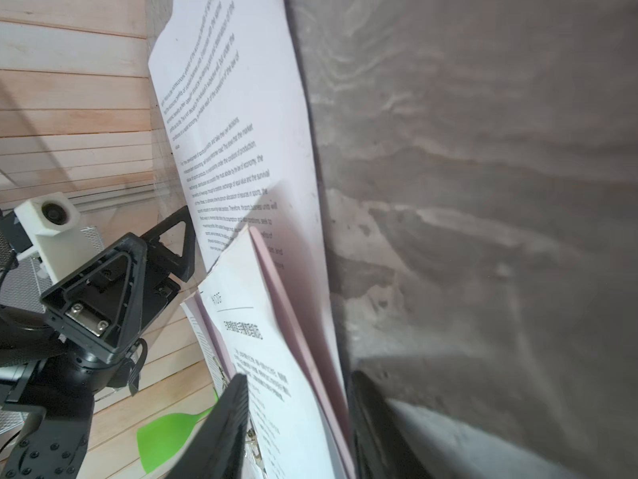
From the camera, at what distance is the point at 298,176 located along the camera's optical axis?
9.3 centimetres

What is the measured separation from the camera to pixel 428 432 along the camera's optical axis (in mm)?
77

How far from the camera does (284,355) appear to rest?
4.79 inches

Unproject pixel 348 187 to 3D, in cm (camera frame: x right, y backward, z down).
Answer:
(0.8, -7.6, -1.4)

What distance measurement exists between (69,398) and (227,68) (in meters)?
0.32

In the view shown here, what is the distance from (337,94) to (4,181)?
2.256 feet

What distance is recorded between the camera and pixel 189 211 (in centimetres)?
25.5

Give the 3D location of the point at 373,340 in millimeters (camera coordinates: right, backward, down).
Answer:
(17, -85, 29)

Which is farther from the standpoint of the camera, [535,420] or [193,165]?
[193,165]

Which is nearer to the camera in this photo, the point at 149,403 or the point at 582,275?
the point at 582,275

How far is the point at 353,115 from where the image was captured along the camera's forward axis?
68 mm

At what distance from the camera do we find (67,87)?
0.31 m

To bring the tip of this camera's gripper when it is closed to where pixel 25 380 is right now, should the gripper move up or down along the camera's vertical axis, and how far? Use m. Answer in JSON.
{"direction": "down", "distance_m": 0.068}

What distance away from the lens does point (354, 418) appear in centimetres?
8.7

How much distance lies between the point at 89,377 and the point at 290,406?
23.8 centimetres

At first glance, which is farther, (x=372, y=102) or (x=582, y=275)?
(x=372, y=102)

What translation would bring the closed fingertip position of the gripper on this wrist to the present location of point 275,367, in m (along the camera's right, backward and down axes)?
(-0.014, -0.044, 0.013)

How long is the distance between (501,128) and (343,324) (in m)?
0.07

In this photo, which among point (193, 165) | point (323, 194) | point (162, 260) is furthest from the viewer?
point (162, 260)

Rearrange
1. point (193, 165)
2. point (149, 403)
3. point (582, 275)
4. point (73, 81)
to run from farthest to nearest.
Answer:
point (149, 403) > point (73, 81) > point (193, 165) > point (582, 275)

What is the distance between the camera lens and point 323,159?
0.08 meters

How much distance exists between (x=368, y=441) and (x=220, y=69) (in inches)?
5.68

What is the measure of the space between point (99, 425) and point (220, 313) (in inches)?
26.12

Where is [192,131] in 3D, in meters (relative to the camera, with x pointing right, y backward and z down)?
(-0.090, -0.181, -0.071)

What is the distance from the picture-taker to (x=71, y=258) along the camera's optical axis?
0.709ft

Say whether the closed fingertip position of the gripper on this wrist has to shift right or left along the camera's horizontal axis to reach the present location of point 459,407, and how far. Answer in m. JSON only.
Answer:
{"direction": "right", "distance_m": 0.042}

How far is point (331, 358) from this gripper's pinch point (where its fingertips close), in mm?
17
